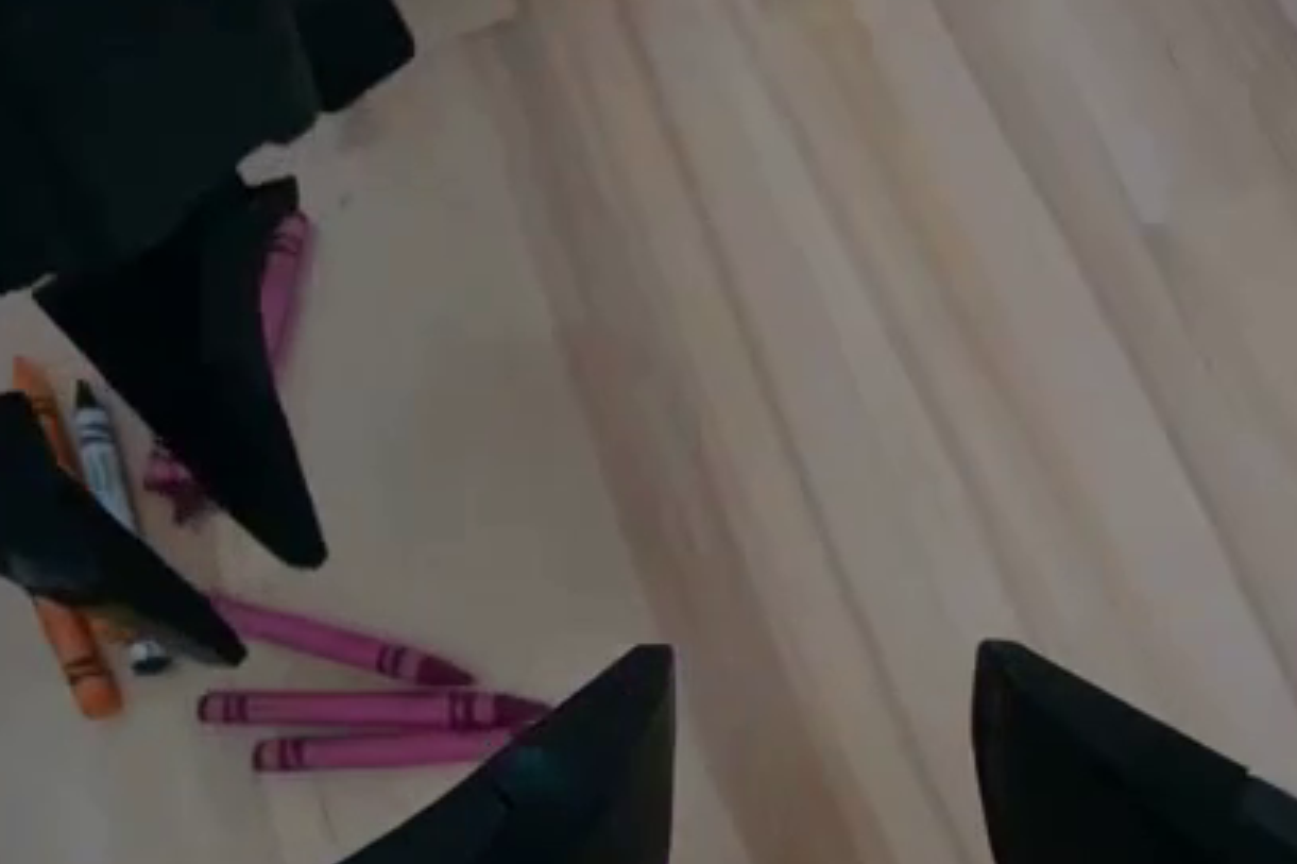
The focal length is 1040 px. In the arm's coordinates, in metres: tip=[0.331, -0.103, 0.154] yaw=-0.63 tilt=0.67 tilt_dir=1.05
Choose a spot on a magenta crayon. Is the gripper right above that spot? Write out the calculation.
Magenta crayon: at (285, 629)
Spot straight below the gripper: (827, 769)
Gap right in the image ≈ -0.142 m
Gap up in the image ≈ 0.035 m
Image right, in the arm's axes = (cos(yaw), sin(yaw)) = (cos(-0.63), sin(-0.63)) = (0.808, -0.589)
Image up, in the arm's axes = (-sin(yaw), cos(yaw)) = (0.589, 0.808)
Move = gap right × image right + gap up × image up = -0.142 × (0.808, -0.589) + 0.035 × (0.589, 0.808) = (-0.094, 0.112) m
Target = tip + move = (0.331, -0.103) + (-0.094, 0.112) = (0.237, 0.009) m
Distance to move = √((-0.094)² + 0.112²) = 0.146 m
Lined up (within 0.02 m)? 0.146 ≥ 0.02, so no
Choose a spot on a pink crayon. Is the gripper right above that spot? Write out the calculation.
Pink crayon: at (441, 709)
Spot straight below the gripper: (827, 769)
Gap right in the image ≈ -0.097 m
Gap up in the image ≈ 0.015 m
Image right, in the arm's axes = (cos(yaw), sin(yaw)) = (cos(-0.63), sin(-0.63)) = (0.808, -0.589)
Image up, in the arm's axes = (-sin(yaw), cos(yaw)) = (0.589, 0.808)
Move = gap right × image right + gap up × image up = -0.097 × (0.808, -0.589) + 0.015 × (0.589, 0.808) = (-0.070, 0.069) m
Target = tip + move = (0.331, -0.103) + (-0.070, 0.069) = (0.261, -0.034) m
Distance to move = √((-0.070)² + 0.069²) = 0.098 m
Lined up (within 0.02 m)? 0.098 ≥ 0.02, so no
